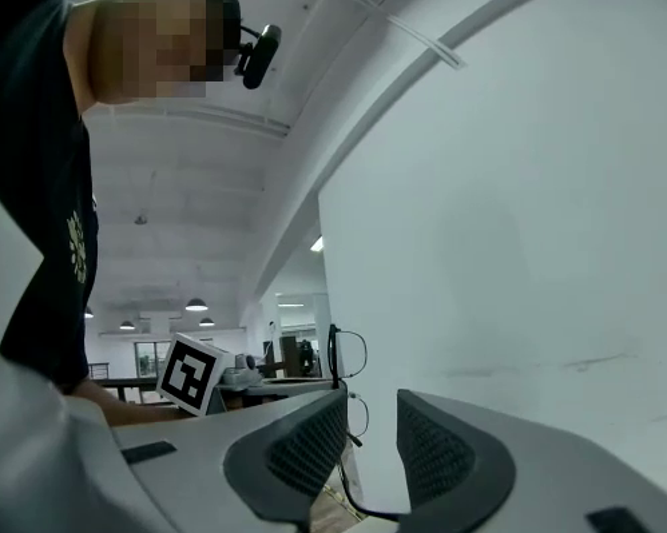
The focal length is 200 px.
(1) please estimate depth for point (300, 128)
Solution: 1.843 meters
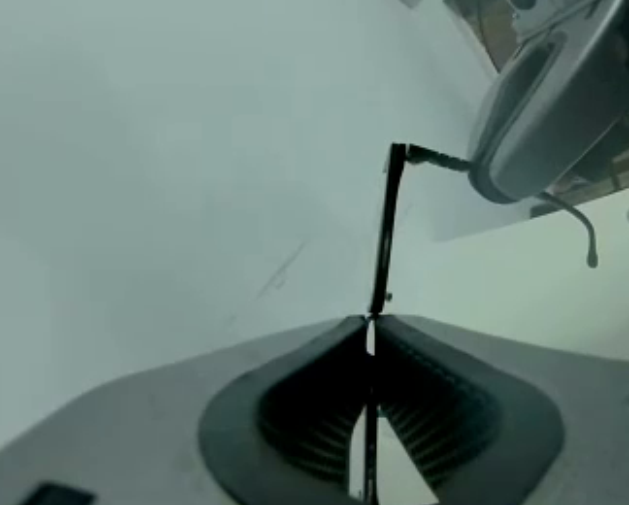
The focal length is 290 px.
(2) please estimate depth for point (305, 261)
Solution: 0.542 meters
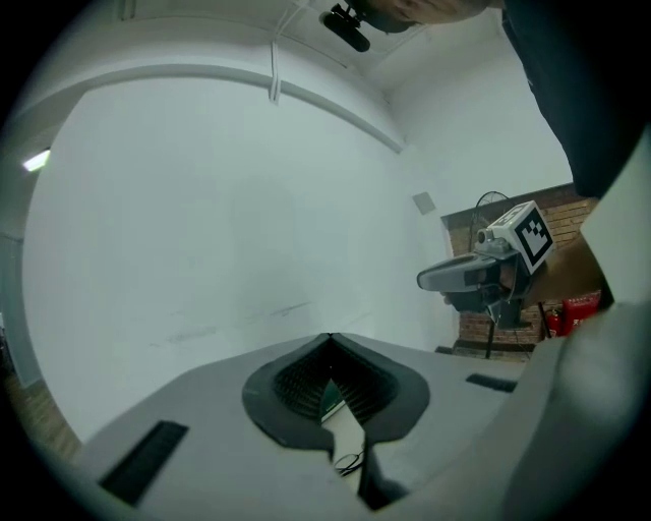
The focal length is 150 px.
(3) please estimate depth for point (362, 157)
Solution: 0.862 meters
